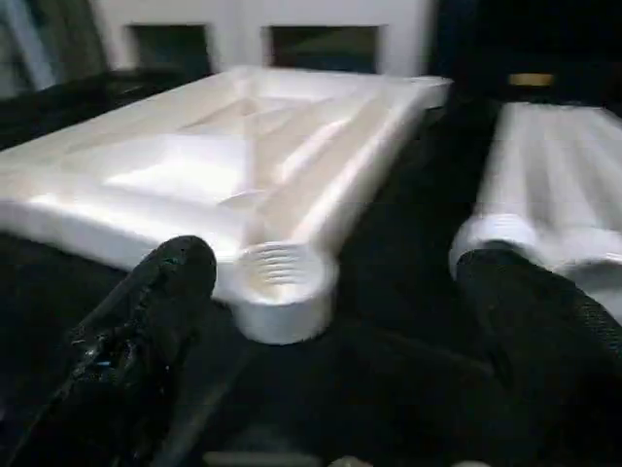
[request] Who is nearer to the camera, the spot at pixel (252, 450) or the spot at pixel (464, 366)? Use a full sentence.
[reply] The nearer to the camera, of the spot at pixel (252, 450) and the spot at pixel (464, 366), is the spot at pixel (252, 450).
[request] Does the spot at pixel (75, 295) appear closer to the camera than the spot at pixel (370, 450) in this picture? (yes/no)
[reply] no
[request] How far apart, point to point, are the spot at pixel (370, 450) and the spot at pixel (464, 366)? Use a full sentence.
[reply] distance from the spot at pixel (370, 450) to the spot at pixel (464, 366) is roughly 7.2 cm
